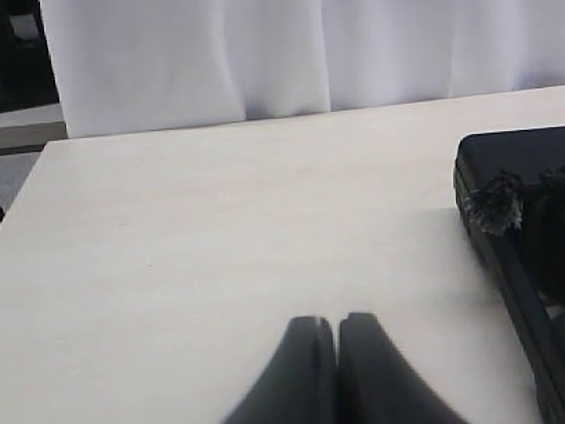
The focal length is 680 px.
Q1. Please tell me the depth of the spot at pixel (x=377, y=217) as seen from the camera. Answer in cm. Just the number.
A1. 50.7

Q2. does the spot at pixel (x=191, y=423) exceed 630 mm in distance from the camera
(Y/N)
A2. N

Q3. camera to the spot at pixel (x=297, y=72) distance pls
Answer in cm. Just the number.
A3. 65.4

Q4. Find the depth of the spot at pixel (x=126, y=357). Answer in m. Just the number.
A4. 0.411

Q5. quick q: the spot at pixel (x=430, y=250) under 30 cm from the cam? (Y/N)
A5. N

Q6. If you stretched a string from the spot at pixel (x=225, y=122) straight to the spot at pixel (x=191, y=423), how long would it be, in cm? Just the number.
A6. 38.0

